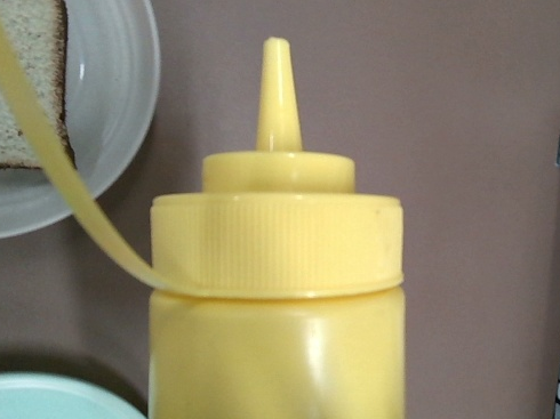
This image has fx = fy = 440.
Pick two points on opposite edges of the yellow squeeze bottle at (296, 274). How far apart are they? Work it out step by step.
True span ≈ 5.0 cm
Opposite edges: (162, 274), (401, 274)
Span in the image = 401 - 162 = 239 px
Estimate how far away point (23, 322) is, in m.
0.271
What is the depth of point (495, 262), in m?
0.413
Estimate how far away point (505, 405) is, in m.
0.467
